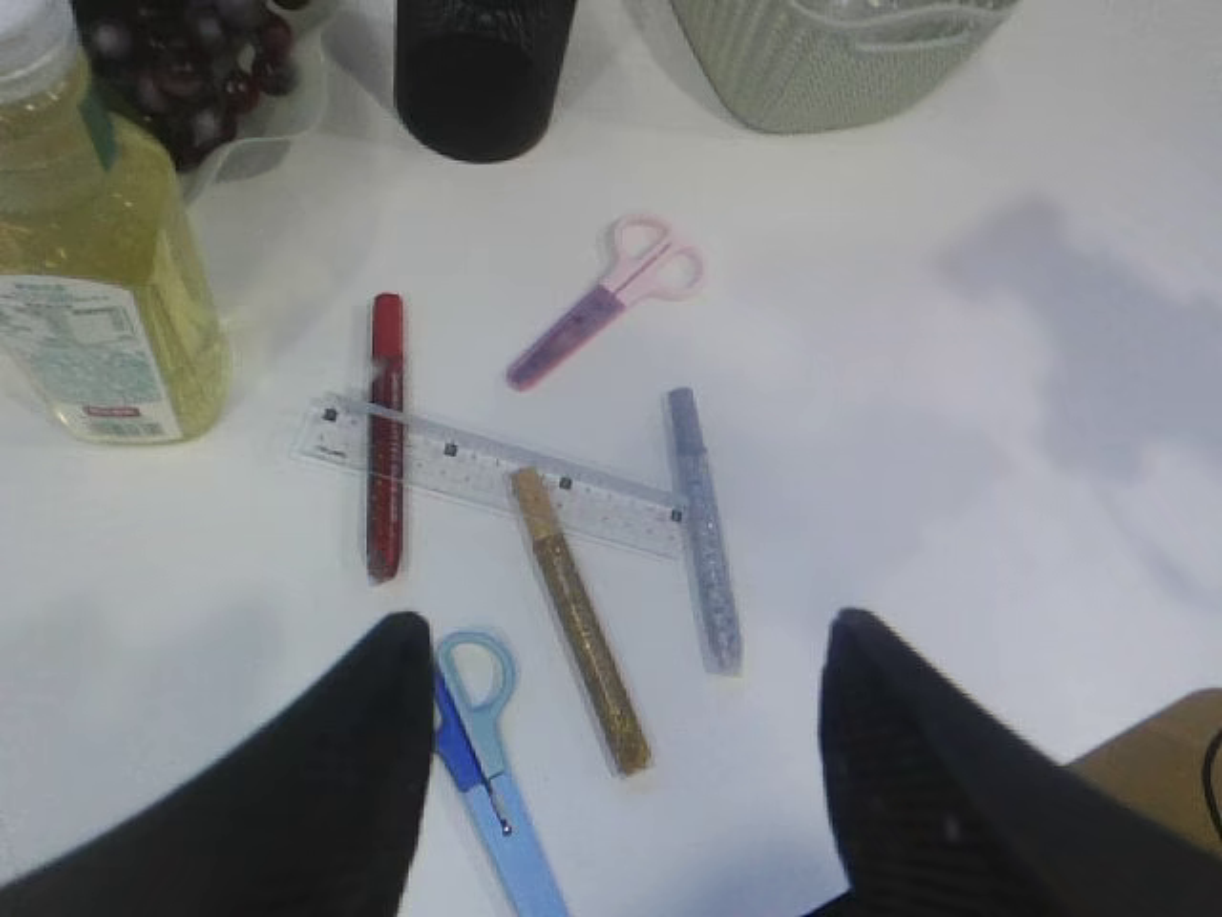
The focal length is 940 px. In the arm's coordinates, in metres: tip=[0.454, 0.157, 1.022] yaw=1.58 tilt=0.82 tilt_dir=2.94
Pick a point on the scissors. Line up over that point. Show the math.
Scissors: pixel (642, 276)
Spot straight below the gripper: (462, 789)
Error right in the image ≈ 0.069 m
Error up in the image ≈ 0.237 m
Image right, in the arm's axes = (cos(yaw), sin(yaw)) = (cos(1.58), sin(1.58)) = (-0.009, 1.000)
Image up, in the arm's axes = (-sin(yaw), cos(yaw)) = (-1.000, -0.009)
Move = error right × image right + error up × image up = 0.069 × (-0.009, 1.000) + 0.237 × (-1.000, -0.009) = (-0.238, 0.067) m
Target = tip + move = (0.454, 0.157) + (-0.238, 0.067) = (0.216, 0.224) m
Length of the move = √((-0.238)² + 0.067²) = 0.247 m
Lined up already (within 0.02 m)? 0.247 ≥ 0.02, so no
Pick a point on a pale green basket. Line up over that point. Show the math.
Pale green basket: pixel (791, 65)
Spot straight below the gripper: (462, 789)
Error right in the image ≈ 0.129 m
Error up in the image ≈ 0.330 m
Image right, in the arm's axes = (cos(yaw), sin(yaw)) = (cos(1.58), sin(1.58)) = (-0.009, 1.000)
Image up, in the arm's axes = (-sin(yaw), cos(yaw)) = (-1.000, -0.009)
Move = error right × image right + error up × image up = 0.129 × (-0.009, 1.000) + 0.330 × (-1.000, -0.009) = (-0.331, 0.126) m
Target = tip + move = (0.454, 0.157) + (-0.331, 0.126) = (0.123, 0.283) m
Length of the move = √((-0.331)² + 0.126²) = 0.354 m
Lined up already (within 0.02 m)? 0.354 ≥ 0.02, so no
